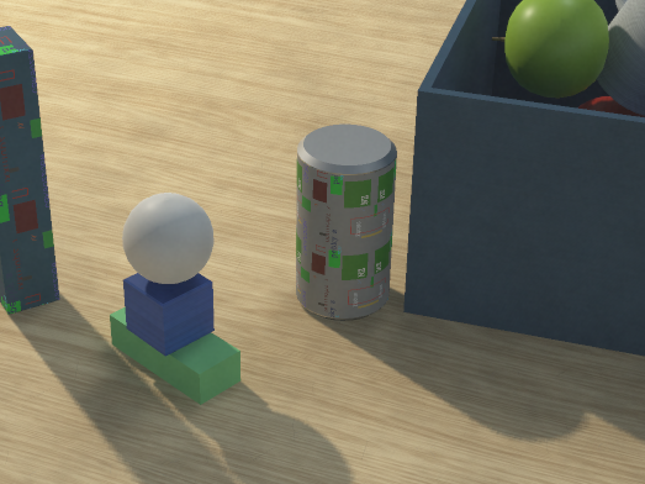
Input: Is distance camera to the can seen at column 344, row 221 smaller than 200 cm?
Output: yep
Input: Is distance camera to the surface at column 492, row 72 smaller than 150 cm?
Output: yep
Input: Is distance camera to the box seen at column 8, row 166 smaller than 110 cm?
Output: yep
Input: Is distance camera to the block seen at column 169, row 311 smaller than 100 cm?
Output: yep
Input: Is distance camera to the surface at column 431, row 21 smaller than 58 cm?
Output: nope
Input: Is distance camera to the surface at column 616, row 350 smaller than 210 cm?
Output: yep
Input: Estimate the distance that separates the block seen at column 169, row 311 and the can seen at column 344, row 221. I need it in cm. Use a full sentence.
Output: The actual distance between the block seen at column 169, row 311 and the can seen at column 344, row 221 is close to 13.1 cm.
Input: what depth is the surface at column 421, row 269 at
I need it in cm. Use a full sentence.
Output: The range from the camera to the surface at column 421, row 269 is 89.0 cm.
